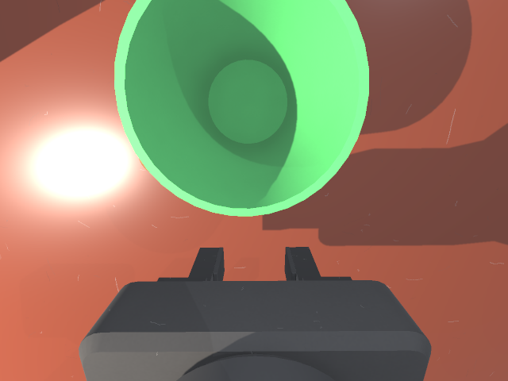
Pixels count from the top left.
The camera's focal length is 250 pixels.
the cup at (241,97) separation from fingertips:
0.10 meters
